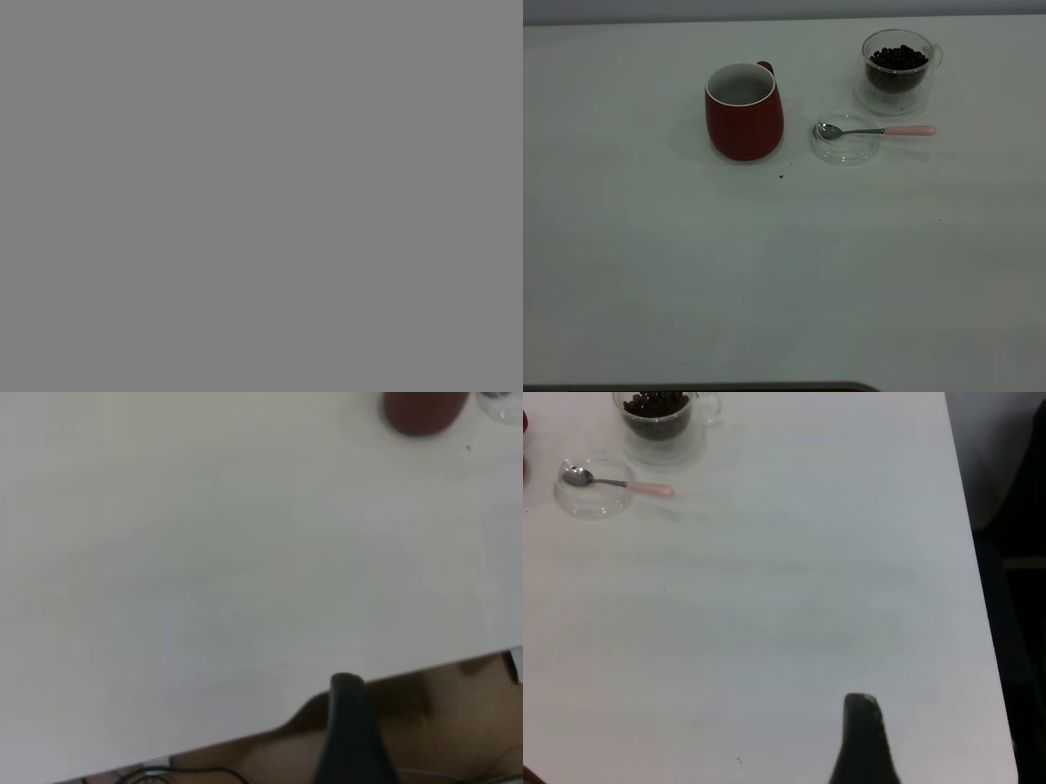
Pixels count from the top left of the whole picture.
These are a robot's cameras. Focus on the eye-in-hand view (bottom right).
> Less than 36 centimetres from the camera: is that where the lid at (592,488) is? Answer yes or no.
No.
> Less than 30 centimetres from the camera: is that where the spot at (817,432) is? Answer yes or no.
No.
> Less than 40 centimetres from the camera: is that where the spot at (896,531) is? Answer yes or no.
No.
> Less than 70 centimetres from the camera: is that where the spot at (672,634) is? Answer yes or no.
Yes.
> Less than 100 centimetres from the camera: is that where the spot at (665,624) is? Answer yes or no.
Yes.
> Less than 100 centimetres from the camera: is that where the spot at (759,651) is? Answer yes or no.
Yes.
